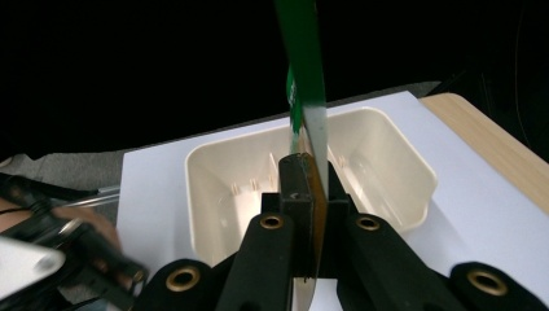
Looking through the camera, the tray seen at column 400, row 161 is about 31.6 centimeters away.
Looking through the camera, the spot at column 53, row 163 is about 140.4 centimeters away.
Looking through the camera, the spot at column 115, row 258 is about 20.1 centimeters away.
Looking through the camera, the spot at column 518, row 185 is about 39.2 centimeters away.
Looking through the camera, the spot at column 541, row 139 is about 111.8 centimeters away.
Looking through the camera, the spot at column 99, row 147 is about 119.4 centimeters away.
